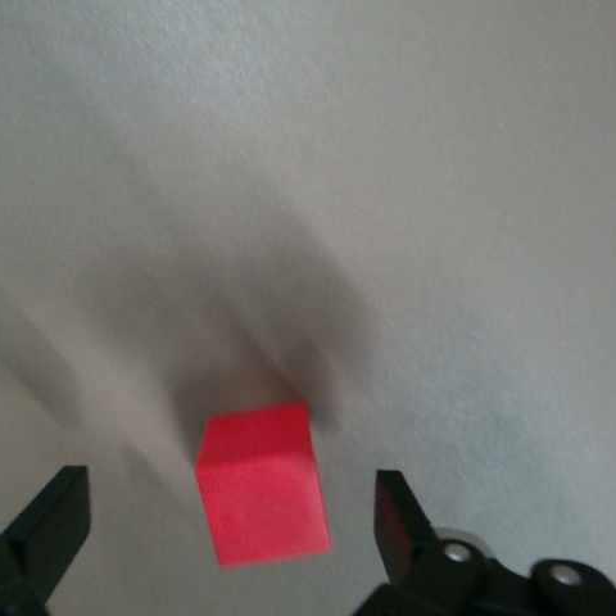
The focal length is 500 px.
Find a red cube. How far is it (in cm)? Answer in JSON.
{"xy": [256, 469], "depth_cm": 14.2}
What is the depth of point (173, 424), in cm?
17.8
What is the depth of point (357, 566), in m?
0.188
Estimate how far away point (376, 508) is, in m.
0.149
